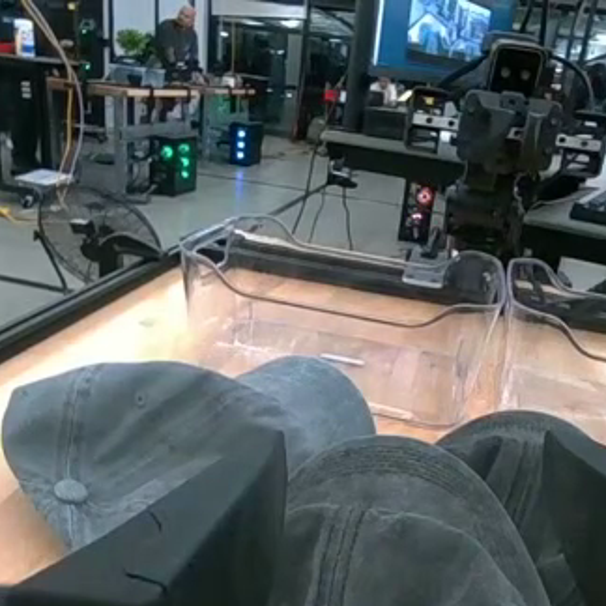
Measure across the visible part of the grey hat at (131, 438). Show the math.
True size: about 17.7 cm
Endpoints: (17, 479), (333, 367)
Size in pixels = sqrt((333 - 17)^2 + (479 - 367)^2) = 335 px
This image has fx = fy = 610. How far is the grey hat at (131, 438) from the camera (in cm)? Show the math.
Distance from the camera = focal length * true size / size in pixels = 610 * 17.7 / 335 = 32.2 cm
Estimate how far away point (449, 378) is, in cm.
48.3
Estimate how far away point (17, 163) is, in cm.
421.5
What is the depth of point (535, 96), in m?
0.555
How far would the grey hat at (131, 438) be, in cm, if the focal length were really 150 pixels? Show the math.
Distance from the camera = focal length * true size / size in pixels = 150 * 17.7 / 335 = 7.9 cm
